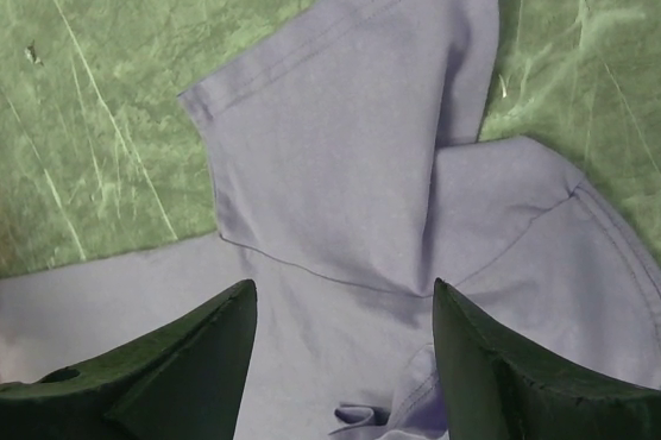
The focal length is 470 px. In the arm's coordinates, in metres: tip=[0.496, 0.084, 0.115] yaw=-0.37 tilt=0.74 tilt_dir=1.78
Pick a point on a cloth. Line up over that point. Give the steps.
Cloth: at (358, 193)
Spot straight below the gripper: (439, 222)
Offset right in the image ~ -0.044 m
Offset up in the image ~ 0.011 m
Image right, in the arm's axes = (cos(yaw), sin(yaw)) = (cos(-0.37), sin(-0.37)) = (0.932, -0.362)
Image up, in the arm's axes = (-sin(yaw), cos(yaw)) = (0.362, 0.932)
Move = offset right * image right + offset up * image up = -0.044 * (0.932, -0.362) + 0.011 * (0.362, 0.932) = (-0.037, 0.026) m
Target = tip + move = (0.496, 0.084) + (-0.037, 0.026) = (0.459, 0.110) m
Length of the move = sqrt((-0.037)**2 + 0.026**2) = 0.045 m
Lined up to begin with (within 0.02 m)? 0.045 >= 0.02, so no
